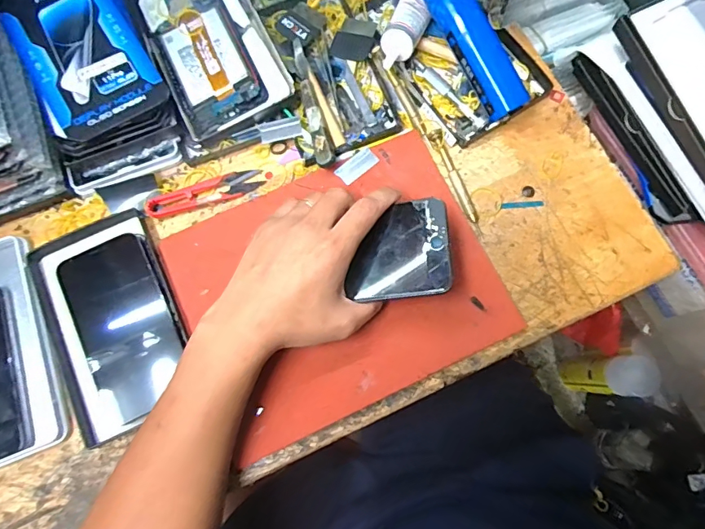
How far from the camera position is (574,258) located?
0.396 m

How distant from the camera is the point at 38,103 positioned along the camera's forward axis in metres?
0.396

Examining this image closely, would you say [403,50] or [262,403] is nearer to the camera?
[262,403]

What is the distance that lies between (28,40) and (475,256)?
0.419 meters

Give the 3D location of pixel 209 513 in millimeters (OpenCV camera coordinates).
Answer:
(-95, 167, 316)

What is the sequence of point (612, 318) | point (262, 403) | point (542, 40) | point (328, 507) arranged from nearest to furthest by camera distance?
1. point (262, 403)
2. point (328, 507)
3. point (542, 40)
4. point (612, 318)

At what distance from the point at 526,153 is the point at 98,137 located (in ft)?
1.223

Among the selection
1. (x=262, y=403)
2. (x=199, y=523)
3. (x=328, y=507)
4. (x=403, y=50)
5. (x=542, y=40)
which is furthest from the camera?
(x=542, y=40)

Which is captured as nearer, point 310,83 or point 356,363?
point 356,363

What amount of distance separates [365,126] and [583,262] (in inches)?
8.96

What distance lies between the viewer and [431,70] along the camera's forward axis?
17.24 inches

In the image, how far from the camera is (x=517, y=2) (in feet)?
1.820

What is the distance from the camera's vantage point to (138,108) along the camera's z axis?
395 mm

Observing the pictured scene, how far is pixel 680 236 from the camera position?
0.433 metres

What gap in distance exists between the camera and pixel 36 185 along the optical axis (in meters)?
0.399

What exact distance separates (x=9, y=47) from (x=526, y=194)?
0.472m

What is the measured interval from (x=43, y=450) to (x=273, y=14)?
0.435 m

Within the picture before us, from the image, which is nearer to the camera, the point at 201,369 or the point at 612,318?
the point at 201,369

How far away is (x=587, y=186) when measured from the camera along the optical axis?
414mm

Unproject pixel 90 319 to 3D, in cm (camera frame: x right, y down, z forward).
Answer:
(-37.4, 7.8, 67.7)

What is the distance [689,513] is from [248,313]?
28.85 inches

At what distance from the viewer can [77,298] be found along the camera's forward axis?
2.157 ft

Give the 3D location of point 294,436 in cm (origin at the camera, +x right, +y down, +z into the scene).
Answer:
(-4.4, 13.4, 36.3)
